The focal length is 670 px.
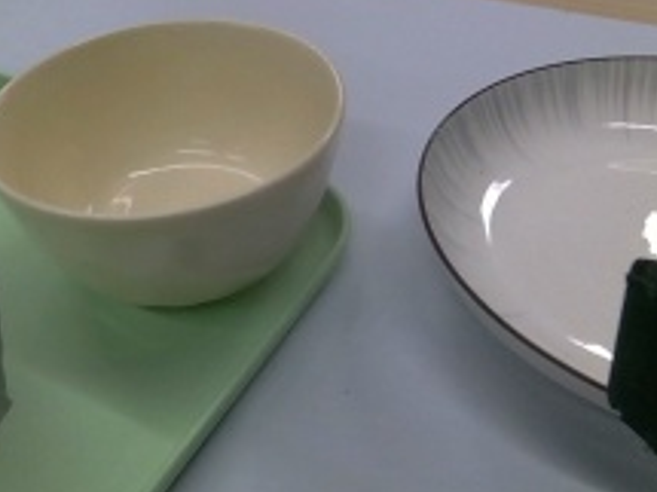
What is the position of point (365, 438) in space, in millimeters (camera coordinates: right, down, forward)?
(10, 57, 200)

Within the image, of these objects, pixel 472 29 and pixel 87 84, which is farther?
pixel 472 29

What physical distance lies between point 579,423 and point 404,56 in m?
0.227

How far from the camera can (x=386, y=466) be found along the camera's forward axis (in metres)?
0.194

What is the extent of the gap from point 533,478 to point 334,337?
7.4 cm

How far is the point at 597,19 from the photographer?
39.2 centimetres

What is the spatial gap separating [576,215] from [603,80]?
2.70 inches

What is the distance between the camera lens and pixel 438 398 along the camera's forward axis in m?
0.210

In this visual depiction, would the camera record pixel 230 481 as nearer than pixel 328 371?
Yes

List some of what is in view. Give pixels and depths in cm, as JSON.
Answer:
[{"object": "bowl", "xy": [166, 157], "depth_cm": 27.9}]

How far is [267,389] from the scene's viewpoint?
0.698ft

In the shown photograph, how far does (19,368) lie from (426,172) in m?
0.158

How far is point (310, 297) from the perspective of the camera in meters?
0.231

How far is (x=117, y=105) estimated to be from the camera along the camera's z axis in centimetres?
26.2

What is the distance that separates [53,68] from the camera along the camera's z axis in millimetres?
240

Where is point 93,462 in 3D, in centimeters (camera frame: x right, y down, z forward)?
(-7.0, 6.5, 19.0)

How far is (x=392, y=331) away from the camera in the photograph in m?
0.230

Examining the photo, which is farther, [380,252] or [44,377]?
[380,252]
